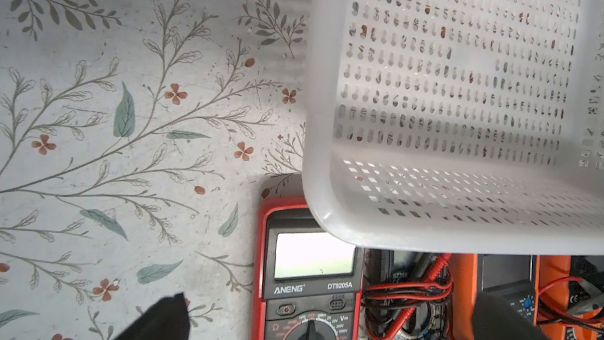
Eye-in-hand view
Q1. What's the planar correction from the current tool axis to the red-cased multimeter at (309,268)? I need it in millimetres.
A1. left 12 mm, down 99 mm

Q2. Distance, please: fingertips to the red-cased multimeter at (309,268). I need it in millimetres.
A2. 143 mm

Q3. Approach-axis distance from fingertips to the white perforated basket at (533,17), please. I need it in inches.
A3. 10.5 in

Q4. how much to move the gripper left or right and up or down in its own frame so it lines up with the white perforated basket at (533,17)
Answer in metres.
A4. right 0.213 m, up 0.049 m

